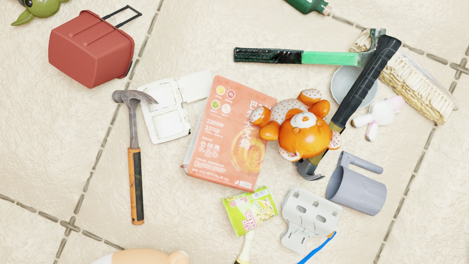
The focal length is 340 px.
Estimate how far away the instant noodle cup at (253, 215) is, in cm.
76.1
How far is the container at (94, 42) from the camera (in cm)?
76.2
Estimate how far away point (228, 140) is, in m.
0.696
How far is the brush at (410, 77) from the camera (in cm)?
74.3
